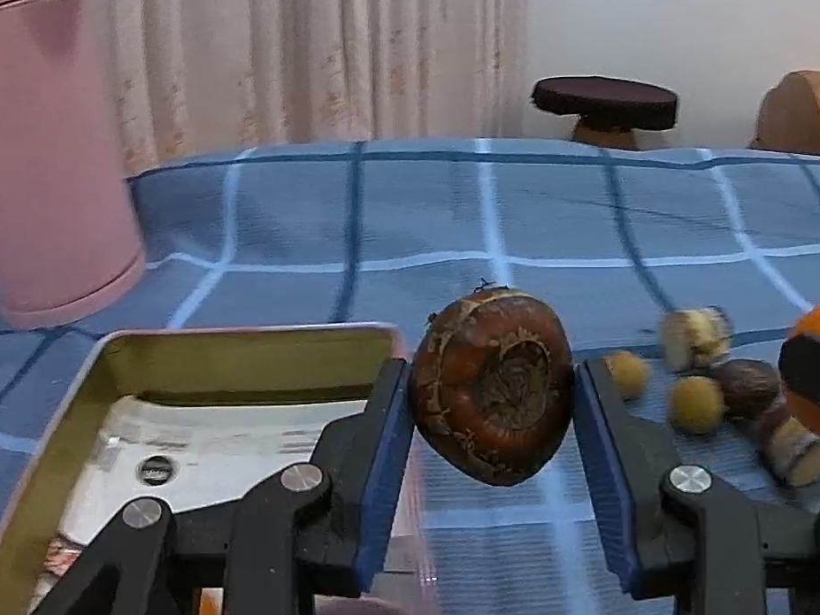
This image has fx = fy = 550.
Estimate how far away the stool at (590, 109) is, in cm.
222.7
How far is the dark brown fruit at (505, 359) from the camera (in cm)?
11.6
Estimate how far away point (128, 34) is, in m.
0.819
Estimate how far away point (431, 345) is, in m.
0.107
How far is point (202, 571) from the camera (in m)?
0.062
